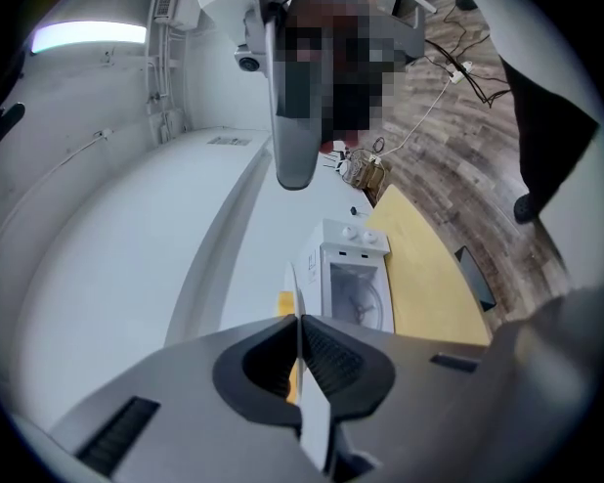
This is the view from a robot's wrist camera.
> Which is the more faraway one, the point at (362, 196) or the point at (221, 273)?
It would be the point at (362, 196).
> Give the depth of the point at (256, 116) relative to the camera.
It's about 6.6ft away.
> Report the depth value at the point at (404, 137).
Around 4.0ft.
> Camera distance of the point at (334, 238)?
Looks like 1.4ft.
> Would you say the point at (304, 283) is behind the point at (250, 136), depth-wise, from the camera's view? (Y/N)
N.
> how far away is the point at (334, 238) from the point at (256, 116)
Looks like 9.1ft.
